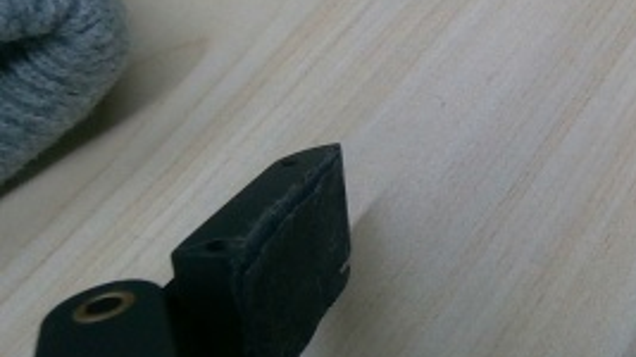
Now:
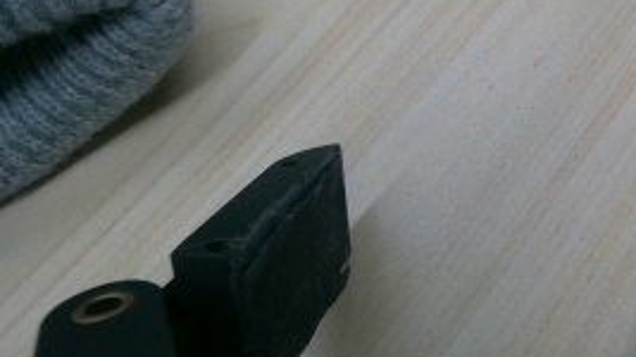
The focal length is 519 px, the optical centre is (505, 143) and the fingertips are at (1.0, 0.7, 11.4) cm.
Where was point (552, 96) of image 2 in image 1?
[505, 113]
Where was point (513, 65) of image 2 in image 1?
[466, 81]
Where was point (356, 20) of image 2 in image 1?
[306, 37]
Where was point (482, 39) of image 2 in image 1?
[435, 54]
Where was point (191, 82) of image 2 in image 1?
[133, 105]
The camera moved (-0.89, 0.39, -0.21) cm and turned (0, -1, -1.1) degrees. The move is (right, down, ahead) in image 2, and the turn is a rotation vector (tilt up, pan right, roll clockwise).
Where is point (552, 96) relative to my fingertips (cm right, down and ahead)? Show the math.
Same point in image 1: (505, 113)
Lens distortion: small
Without the rotation = (505, 113) rotated by (0, 1, 1.1) degrees = (515, 113)
Parallax in x = 515 - 552 = -37 px
Pixels from centre = 515 - 505 = 10 px
Depth = (focal length * move right - pixels from centre * move ahead) / parallax = (519 * (-0.89) - 10 * (-0.21)) / (-37) = (-461.91 - (-2.1)) / (-37) = -459.81 / (-37) = 12.4 cm
Right of the camera = (x - centre x) * depth / focal length = (552 - 505) * 12.4 / 519 = 1.1 cm
Down from the camera = (y - centre y) * depth / focal length = (96 - 143) * 12.4 / 519 = -1.1 cm
Offset = (right, down, depth) - fingertips = (1.1, -1.1, 12.4) - (1.0, 0.7, 11.4) = (0.1, -1.8, 1.0) cm
Between the fingers? no
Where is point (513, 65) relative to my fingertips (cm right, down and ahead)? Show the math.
Same point in image 1: (466, 81)
Lens distortion: small
Without the rotation = (466, 81) rotated by (0, 1, 1.1) degrees = (476, 80)
Parallax in x = 476 - 513 = -37 px
Pixels from centre = 476 - 505 = -29 px
Depth = (focal length * move right - pixels from centre * move ahead) / parallax = (519 * (-0.89) - (-29) * (-0.21)) / (-37) = (-461.91 - 6.09) / (-37) = -468 / (-37) = 12.6 cm
Right of the camera = (x - centre x) * depth / focal length = (513 - 505) * 12.6 / 519 = 0.2 cm
Down from the camera = (y - centre y) * depth / focal length = (65 - 143) * 12.6 / 519 = -1.9 cm
Offset = (right, down, depth) - fingertips = (0.2, -1.9, 12.6) - (1.0, 0.7, 11.4) = (-0.8, -2.6, 1.2) cm
Between the fingers? no
